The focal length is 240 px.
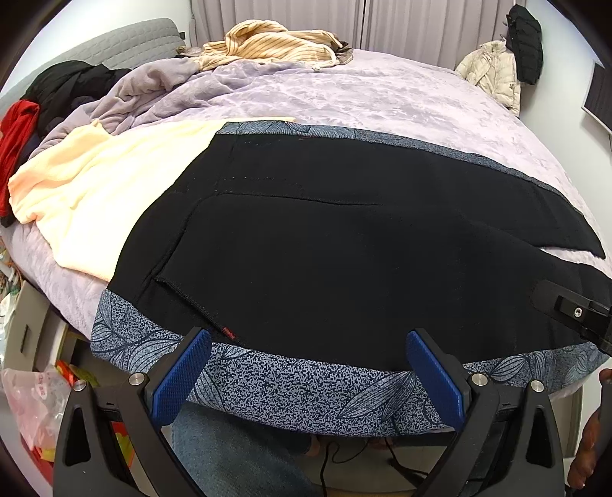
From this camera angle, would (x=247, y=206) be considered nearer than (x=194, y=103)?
Yes

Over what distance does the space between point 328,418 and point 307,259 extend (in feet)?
0.361

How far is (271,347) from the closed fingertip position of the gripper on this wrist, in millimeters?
30

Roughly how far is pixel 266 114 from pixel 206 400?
1.409 ft

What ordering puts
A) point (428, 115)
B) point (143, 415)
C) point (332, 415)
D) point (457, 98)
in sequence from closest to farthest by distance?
point (143, 415) → point (332, 415) → point (428, 115) → point (457, 98)

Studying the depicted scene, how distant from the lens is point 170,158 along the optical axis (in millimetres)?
290

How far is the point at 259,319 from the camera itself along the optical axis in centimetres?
14.9

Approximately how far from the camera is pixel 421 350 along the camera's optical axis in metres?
0.092

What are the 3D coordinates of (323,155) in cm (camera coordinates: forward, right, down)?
(26.5, 1.8, -12.9)

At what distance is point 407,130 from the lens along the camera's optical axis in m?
0.344

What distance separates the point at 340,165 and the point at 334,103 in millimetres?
266

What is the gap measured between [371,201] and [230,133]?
239mm

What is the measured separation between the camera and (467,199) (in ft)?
0.762

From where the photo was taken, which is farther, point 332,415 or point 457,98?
point 457,98

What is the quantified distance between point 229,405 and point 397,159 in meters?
0.312

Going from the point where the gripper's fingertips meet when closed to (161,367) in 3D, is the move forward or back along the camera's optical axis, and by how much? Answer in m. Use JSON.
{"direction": "back", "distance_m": 0.059}

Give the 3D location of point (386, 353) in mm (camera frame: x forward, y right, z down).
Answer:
(135, 49, 57)

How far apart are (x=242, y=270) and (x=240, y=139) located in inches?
8.89

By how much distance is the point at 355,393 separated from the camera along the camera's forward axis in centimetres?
12.5

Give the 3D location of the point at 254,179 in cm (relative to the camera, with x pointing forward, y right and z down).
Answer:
(23.5, -5.6, -8.7)

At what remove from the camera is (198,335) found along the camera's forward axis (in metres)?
0.100

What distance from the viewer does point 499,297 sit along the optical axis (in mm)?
144

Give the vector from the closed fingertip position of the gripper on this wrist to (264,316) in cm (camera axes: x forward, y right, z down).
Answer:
(1.9, -2.8, 0.1)

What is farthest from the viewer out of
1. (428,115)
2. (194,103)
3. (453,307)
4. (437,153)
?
(194,103)

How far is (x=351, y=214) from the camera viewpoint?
7.80 inches

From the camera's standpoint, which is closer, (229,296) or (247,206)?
(229,296)

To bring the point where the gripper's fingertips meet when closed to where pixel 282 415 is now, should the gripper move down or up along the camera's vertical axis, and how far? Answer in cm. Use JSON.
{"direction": "down", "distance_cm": 6.0}
